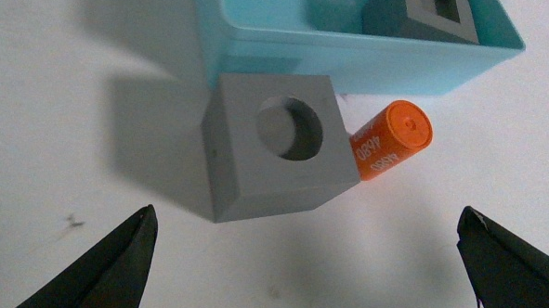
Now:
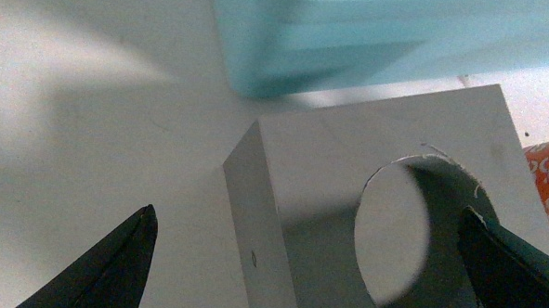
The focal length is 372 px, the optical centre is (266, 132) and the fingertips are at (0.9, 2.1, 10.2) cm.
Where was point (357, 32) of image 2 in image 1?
[267, 49]
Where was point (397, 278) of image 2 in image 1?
[281, 147]
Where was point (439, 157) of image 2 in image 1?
[296, 98]
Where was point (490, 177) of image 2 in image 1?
[318, 108]
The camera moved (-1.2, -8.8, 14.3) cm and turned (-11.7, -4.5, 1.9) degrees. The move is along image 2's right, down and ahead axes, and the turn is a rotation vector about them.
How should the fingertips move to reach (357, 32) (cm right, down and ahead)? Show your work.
Match in image 1: (267, 49)
Lens distortion: small
Corrected for the turn = (267, 49) rotated by (11.7, 4.5, -1.9) degrees = (293, -37)
Parallax in y = -37 - 32 = -69 px
Pixels from centre = -37 - 132 = -169 px
Depth = (focal length × move down - pixels from centre × move ahead) / parallax = (372 × (-8.8) - (-169) × 14.3) / (-69) = (-3273.6 - (-2416.7)) / (-69) = -856.9 / (-69) = 12.4 cm
Right of the camera = (x - centre x) × depth / focal length = (357 - 266) × 12.4 / 372 = 3.0 cm
Down from the camera = (y - centre y) × depth / focal length = (32 - 132) × 12.4 / 372 = -3.3 cm
Offset = (right, down, depth) - fingertips = (3.0, -3.3, 12.4) - (0.9, 2.1, 10.2) = (2.1, -5.4, 2.2) cm
Would closing now pinch that exact spot? no
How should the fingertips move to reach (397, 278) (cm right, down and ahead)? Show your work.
Match in image 1: (281, 147)
Lens distortion: small
Corrected for the turn = (281, 147) rotated by (11.7, 4.5, -1.9) degrees = (310, 69)
Parallax in y = 69 - 278 = -209 px
Pixels from centre = 69 - 132 = -63 px
Depth = (focal length × move down - pixels from centre × move ahead) / parallax = (372 × (-8.8) - (-63) × 14.3) / (-209) = (-3273.6 - (-900.9)) / (-209) = -2372.7 / (-209) = 11.4 cm
Right of the camera = (x - centre x) × depth / focal length = (397 - 266) × 11.4 / 372 = 4.0 cm
Down from the camera = (y - centre y) × depth / focal length = (278 - 132) × 11.4 / 372 = 4.5 cm
Offset = (right, down, depth) - fingertips = (4.0, 4.5, 11.4) - (0.9, 2.1, 10.2) = (3.1, 2.4, 1.2) cm
Would closing now pinch that exact spot? no
